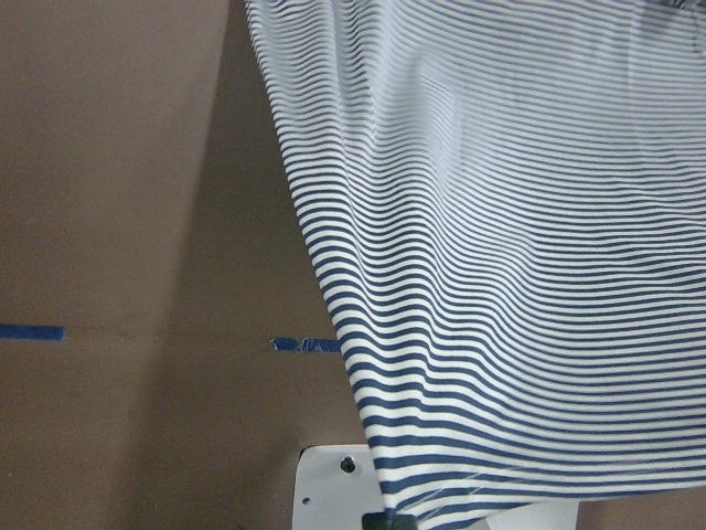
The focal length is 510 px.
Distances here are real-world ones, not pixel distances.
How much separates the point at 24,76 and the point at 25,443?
251mm

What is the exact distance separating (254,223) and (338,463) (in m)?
0.194

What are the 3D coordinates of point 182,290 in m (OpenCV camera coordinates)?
(-0.125, 0.017, 0.374)

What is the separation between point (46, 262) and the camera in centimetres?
35.2

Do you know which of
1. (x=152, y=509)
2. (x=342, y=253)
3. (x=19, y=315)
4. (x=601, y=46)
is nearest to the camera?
(x=342, y=253)

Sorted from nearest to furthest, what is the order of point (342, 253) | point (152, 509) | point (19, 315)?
point (342, 253) < point (19, 315) < point (152, 509)

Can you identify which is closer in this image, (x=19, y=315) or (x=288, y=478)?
(x=19, y=315)

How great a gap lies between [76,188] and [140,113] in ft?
0.225

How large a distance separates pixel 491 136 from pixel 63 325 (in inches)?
12.94

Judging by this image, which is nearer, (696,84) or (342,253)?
(342,253)

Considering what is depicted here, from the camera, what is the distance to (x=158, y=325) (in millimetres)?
372

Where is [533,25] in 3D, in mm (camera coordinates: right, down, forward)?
(144, -194, 410)

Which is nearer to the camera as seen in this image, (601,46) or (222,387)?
(222,387)

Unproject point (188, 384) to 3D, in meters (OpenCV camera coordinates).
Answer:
(-0.122, 0.086, 0.379)

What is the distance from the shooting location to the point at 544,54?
408 millimetres

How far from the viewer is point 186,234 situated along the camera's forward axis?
374mm

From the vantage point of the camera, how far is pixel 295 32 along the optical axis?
363mm

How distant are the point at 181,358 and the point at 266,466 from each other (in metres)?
0.107

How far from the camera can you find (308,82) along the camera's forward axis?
33.4 cm

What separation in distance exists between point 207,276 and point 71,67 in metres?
0.169

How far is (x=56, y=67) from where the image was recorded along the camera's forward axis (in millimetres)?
347

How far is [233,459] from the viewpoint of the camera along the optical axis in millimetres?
391

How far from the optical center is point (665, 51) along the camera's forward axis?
0.438 metres
